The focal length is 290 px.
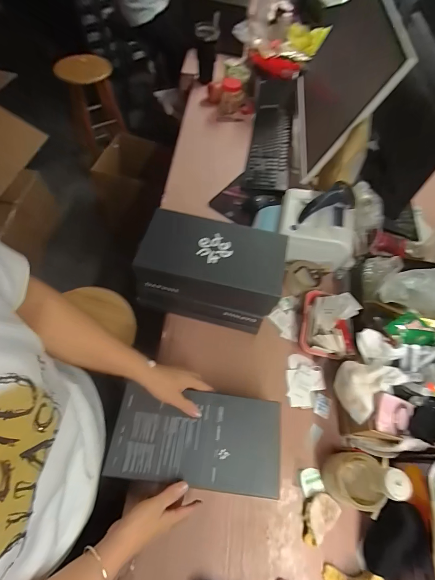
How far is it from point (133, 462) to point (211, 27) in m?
1.38

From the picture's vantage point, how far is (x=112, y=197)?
146.1 cm

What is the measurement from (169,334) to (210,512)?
35.5 cm

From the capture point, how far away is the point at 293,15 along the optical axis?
1.19 m

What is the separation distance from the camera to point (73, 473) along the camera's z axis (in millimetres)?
370

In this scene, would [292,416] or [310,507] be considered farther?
[292,416]

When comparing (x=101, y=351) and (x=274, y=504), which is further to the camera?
(x=274, y=504)

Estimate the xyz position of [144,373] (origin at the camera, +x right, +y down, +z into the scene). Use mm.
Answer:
(-120, 139, 486)

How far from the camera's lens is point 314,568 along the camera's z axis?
1.652 feet

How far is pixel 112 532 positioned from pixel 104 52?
242.6 cm

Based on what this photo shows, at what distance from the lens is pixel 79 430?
15.52 inches

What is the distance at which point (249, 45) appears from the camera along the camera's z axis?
1.18m

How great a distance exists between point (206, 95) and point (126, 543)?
1328mm

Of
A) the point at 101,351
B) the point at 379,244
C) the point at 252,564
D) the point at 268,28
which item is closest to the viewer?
the point at 101,351

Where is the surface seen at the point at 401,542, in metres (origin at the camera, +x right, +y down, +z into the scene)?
(0.309, 0.425, 0.487)

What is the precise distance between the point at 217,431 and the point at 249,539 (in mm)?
200

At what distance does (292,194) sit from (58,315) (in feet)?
2.11

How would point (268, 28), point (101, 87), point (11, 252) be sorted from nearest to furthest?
point (11, 252)
point (268, 28)
point (101, 87)

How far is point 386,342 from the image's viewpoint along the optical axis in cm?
56.7

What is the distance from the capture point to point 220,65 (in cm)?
119.0

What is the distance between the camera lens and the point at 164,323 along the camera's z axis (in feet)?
2.30

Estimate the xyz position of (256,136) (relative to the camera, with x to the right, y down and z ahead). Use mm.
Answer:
(156, -605, 1162)

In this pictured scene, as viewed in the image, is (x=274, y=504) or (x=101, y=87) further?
(x=101, y=87)
